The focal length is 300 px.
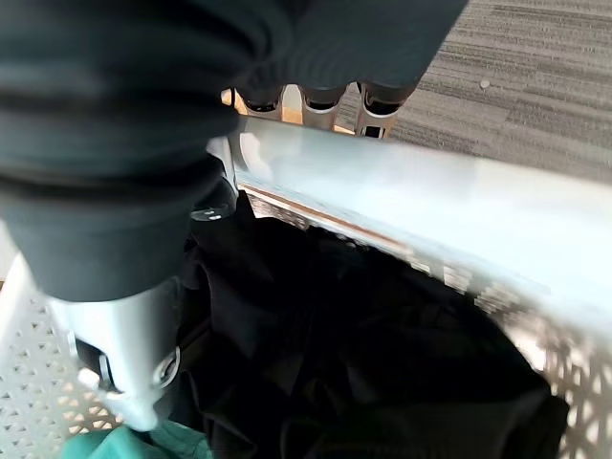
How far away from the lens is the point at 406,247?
0.331 ft

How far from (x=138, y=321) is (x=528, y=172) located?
10.2cm

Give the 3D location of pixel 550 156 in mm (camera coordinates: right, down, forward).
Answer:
(478, -162, 556)

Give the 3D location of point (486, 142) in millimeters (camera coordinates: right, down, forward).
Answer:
(395, -207, 614)

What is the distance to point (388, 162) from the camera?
0.083 meters

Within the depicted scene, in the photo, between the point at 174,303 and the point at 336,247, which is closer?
the point at 174,303

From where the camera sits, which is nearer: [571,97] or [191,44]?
[191,44]

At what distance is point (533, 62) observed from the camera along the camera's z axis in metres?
0.576

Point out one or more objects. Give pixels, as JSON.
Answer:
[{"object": "black cloth", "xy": [362, 336]}]

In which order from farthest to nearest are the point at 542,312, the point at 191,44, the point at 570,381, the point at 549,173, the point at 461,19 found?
the point at 461,19, the point at 570,381, the point at 542,312, the point at 549,173, the point at 191,44

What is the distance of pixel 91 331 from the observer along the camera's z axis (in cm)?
6.9

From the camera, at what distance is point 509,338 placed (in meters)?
0.133

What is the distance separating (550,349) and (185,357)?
0.176 meters

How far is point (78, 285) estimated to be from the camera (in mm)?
62

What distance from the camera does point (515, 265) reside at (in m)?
0.078

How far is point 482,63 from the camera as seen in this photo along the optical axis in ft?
2.043

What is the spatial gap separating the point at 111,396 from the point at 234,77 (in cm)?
8.3

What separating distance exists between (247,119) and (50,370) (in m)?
0.205
